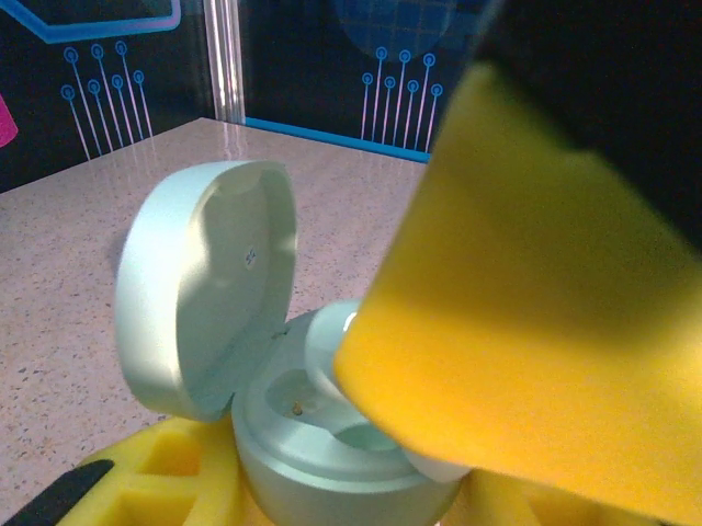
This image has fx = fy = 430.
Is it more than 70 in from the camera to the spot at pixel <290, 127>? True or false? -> False.
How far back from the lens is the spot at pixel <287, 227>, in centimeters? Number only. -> 10.0
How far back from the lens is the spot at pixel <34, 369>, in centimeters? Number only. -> 27.9
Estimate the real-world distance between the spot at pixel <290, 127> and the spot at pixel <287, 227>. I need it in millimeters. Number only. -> 695
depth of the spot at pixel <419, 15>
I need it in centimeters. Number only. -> 58.8
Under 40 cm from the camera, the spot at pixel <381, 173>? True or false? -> False.
